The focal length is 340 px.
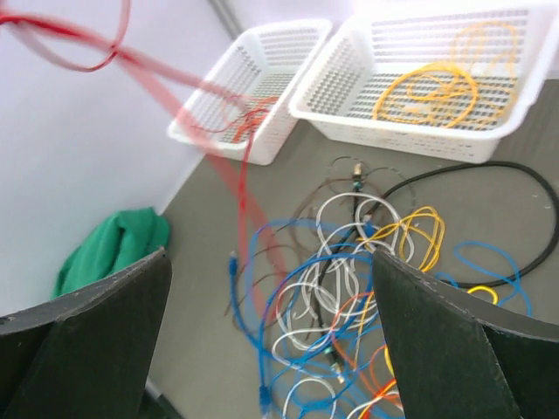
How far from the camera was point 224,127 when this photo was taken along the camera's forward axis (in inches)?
32.19

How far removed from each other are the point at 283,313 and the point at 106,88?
0.56 meters

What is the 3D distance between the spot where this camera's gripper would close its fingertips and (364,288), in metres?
0.35

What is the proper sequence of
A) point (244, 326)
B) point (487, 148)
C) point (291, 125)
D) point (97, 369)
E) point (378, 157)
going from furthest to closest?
point (291, 125) → point (378, 157) → point (244, 326) → point (487, 148) → point (97, 369)

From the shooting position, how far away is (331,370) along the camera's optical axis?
43.4 cm

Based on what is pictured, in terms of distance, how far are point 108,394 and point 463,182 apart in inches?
20.27

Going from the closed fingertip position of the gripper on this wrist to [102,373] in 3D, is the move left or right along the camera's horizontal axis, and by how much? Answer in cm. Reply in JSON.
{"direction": "left", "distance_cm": 4.2}

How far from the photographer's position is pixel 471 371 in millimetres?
72

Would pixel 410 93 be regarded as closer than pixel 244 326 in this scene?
No

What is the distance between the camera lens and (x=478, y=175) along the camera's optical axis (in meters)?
0.49

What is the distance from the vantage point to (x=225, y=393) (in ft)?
1.58

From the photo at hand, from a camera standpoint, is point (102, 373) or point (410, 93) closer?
point (102, 373)

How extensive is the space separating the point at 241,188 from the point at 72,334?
2.034 feet

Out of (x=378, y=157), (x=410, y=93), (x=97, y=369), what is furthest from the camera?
(x=410, y=93)

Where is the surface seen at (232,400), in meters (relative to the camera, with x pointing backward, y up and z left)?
(-0.472, -0.261, 0.065)

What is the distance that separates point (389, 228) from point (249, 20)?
0.62 m

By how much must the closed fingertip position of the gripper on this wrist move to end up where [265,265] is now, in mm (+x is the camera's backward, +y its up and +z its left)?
(-417, -68, 18)

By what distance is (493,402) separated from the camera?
0.07 metres

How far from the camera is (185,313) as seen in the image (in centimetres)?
58.8

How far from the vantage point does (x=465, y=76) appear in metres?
0.57

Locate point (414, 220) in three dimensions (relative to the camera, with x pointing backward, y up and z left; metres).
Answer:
(-0.491, -0.012, -0.194)

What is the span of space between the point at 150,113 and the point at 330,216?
0.48 meters

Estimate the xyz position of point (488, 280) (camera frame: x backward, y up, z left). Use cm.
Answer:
(-41.0, -8.3, -25.3)

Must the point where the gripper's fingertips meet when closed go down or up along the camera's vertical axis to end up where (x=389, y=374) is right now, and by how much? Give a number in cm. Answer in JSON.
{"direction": "down", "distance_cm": 17.2}

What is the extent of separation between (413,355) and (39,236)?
2.487 feet

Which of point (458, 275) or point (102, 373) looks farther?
point (458, 275)

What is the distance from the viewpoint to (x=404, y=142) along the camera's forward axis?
520 millimetres
